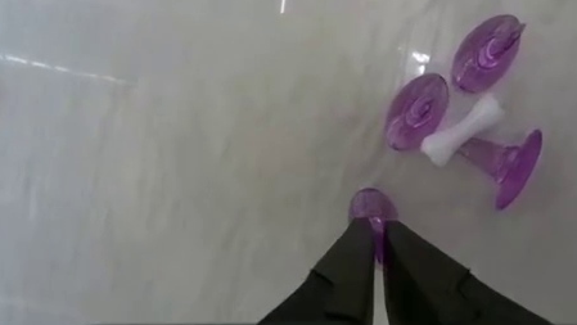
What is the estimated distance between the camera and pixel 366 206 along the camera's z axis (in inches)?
4.69

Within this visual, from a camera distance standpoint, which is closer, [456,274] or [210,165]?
[456,274]

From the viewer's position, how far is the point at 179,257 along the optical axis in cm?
13.2

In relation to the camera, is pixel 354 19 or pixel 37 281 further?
pixel 37 281

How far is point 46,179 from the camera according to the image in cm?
13.7

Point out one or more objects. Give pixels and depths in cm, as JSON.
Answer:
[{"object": "white bone", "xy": [472, 123], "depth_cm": 11.1}, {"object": "small purple trinket", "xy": [374, 203], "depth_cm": 11.9}]

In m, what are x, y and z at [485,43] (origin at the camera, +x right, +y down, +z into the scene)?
(0.056, -0.034, 0.112)

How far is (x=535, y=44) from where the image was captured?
0.363 ft

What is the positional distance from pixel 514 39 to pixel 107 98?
12.0cm

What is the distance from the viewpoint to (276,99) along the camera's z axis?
0.124 m

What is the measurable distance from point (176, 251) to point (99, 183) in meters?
0.031

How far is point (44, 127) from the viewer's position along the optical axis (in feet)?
0.445

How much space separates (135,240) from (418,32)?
105mm

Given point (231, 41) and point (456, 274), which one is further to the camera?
point (231, 41)

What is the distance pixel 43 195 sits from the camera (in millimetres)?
137

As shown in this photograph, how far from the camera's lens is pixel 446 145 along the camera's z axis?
0.113 m

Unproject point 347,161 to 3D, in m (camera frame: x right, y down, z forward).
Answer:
(0.018, 0.000, 0.122)
